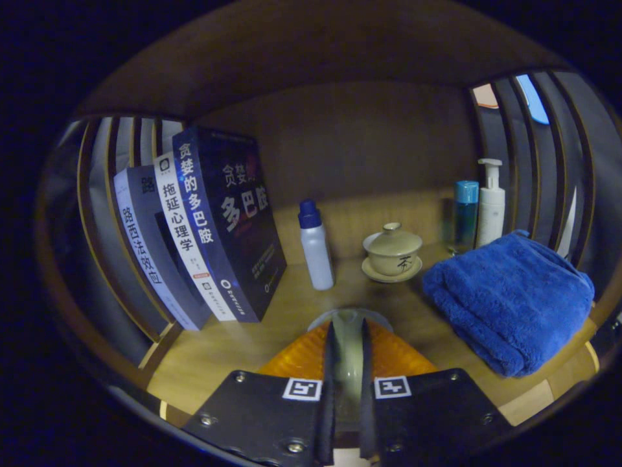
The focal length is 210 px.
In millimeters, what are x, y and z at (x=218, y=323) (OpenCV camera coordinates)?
(-132, 136, 245)

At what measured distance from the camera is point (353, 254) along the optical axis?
14.51 inches

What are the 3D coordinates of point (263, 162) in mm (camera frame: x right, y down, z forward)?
(-81, -131, 321)

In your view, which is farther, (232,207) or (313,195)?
(313,195)

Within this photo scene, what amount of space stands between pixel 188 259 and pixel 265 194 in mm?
169

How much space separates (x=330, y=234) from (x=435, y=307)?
0.217m

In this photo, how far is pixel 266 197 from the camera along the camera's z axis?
1.090 feet

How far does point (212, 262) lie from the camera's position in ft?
0.685

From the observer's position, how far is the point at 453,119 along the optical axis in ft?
0.859

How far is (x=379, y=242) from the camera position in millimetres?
264

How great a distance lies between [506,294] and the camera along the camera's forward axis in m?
0.112

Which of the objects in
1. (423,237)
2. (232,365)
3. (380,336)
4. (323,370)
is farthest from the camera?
(423,237)

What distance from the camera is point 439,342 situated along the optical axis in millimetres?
147

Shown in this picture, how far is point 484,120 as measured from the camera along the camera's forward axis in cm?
22.5

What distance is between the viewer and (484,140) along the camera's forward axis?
245mm

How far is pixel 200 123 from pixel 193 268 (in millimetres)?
290

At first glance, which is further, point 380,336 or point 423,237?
point 423,237

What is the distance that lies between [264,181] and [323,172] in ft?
0.316

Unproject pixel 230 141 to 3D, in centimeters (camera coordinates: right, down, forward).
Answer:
(-10.3, -12.6, 22.2)

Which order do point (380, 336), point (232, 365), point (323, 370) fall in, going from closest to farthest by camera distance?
point (323, 370)
point (380, 336)
point (232, 365)

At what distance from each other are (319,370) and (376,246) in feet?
0.681

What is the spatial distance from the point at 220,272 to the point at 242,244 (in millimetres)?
46
